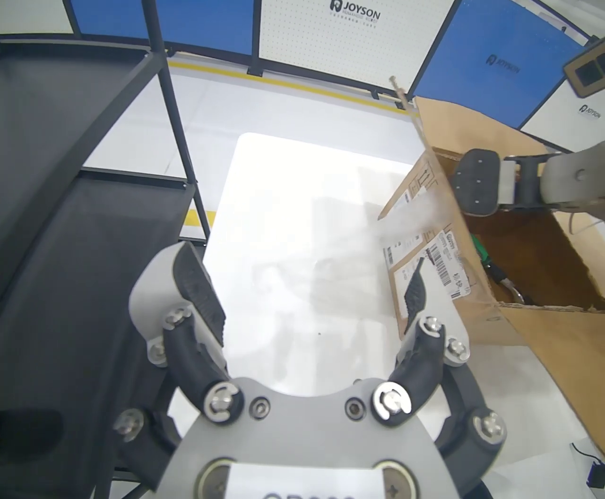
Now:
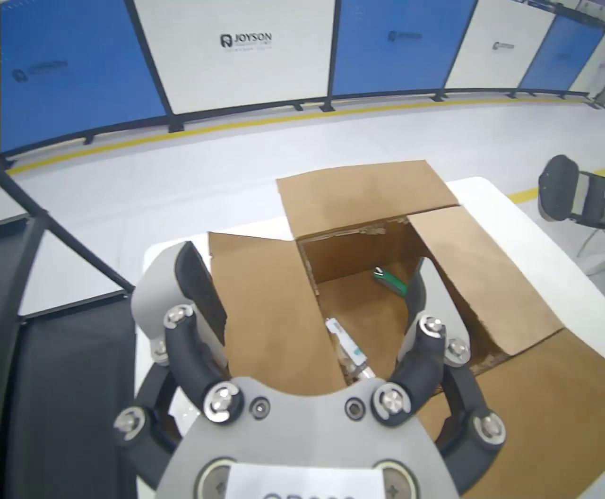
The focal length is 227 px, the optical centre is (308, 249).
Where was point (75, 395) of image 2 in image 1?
[109, 253]
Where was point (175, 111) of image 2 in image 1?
[260, 55]
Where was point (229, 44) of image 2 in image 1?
[338, 9]
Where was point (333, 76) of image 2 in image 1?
[421, 77]
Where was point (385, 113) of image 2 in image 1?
hidden
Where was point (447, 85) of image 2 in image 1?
[524, 128]
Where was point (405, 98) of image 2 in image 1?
hidden
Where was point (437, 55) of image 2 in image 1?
[525, 95]
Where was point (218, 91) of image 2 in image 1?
[308, 50]
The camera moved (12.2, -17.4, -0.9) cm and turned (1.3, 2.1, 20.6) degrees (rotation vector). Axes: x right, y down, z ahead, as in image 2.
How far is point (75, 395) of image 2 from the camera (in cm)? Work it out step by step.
In image 1: (109, 253)
Lens distortion: too large to triangulate
Depth by eye: about 52.1 cm
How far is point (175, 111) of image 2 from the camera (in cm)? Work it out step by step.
In image 1: (260, 55)
Lens distortion: too large to triangulate
Depth by eye: about 193.4 cm
